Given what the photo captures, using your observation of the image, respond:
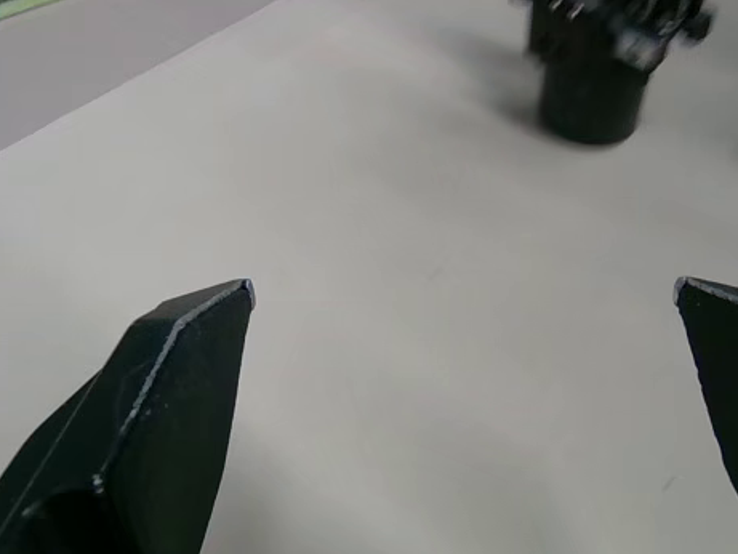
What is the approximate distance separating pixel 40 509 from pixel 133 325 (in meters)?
0.023

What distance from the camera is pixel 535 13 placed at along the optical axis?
253 millimetres

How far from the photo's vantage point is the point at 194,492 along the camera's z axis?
76mm

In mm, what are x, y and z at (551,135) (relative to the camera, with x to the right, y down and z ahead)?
(85, -66, 289)

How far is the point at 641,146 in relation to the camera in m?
0.279

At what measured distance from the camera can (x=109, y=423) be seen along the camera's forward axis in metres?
0.064

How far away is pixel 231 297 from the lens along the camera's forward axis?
0.093 metres

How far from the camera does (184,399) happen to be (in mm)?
75

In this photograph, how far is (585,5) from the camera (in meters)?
0.232

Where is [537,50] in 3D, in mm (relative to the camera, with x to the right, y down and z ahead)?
(71, -96, 262)

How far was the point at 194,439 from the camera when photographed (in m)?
0.077

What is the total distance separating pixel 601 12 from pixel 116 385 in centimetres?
22.6

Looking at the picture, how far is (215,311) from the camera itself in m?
0.085

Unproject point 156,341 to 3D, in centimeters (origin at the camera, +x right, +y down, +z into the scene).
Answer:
(-2.4, 0.7, 7.3)
